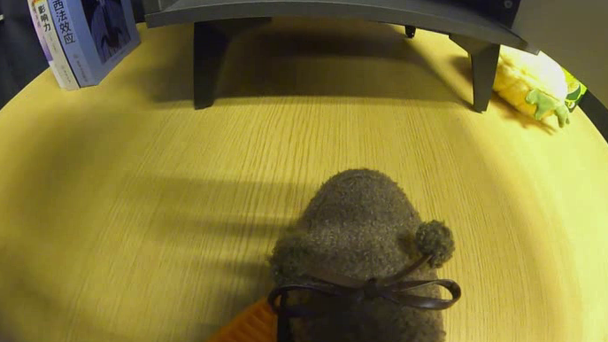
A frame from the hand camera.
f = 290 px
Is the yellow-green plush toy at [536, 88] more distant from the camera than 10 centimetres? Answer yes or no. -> yes
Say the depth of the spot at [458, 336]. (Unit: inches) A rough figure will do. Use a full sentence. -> The spot at [458, 336] appears at a camera distance of 6 inches.
